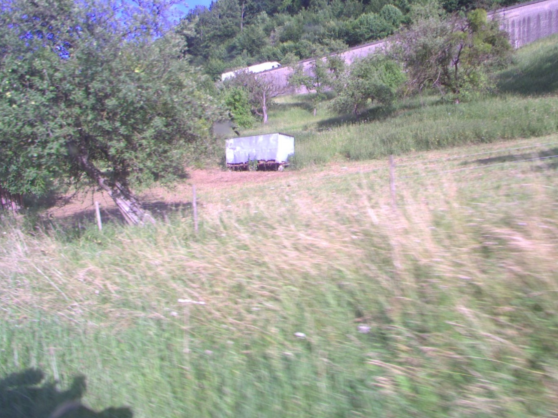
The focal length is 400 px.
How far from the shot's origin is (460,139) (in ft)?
75.5

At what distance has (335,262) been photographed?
164 inches

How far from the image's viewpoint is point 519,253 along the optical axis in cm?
344

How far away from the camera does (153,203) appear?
21798mm

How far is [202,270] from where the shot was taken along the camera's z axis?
16.7ft

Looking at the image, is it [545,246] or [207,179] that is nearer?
[545,246]

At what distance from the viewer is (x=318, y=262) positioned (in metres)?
4.14

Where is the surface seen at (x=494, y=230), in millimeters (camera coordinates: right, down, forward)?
(2523, 243, 4459)

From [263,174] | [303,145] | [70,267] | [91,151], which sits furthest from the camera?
[303,145]

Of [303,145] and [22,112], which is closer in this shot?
[22,112]

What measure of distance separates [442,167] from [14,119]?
14.4 m

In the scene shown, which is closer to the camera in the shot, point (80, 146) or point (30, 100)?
point (30, 100)

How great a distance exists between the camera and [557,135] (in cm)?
1971

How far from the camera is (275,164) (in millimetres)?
28589

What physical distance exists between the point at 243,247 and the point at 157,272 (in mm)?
1158

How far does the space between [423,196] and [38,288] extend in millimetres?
9057

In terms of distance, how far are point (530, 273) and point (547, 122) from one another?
22128 millimetres

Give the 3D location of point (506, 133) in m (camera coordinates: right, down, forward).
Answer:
(12.92, -4.14, 21.54)

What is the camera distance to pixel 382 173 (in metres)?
18.6

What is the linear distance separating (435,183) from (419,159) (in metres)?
9.04

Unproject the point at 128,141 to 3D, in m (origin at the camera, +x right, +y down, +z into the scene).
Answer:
(-3.29, -1.43, 9.25)

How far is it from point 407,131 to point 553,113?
854 cm

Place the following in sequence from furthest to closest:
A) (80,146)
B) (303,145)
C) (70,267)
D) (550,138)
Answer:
1. (303,145)
2. (550,138)
3. (80,146)
4. (70,267)
